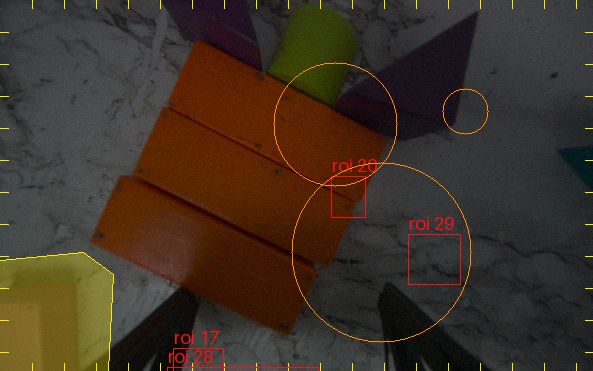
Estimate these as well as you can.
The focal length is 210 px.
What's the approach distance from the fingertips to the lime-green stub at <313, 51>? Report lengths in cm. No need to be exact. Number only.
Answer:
3
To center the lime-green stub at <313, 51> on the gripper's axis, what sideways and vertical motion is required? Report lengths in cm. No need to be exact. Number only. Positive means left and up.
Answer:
(-1, 9)
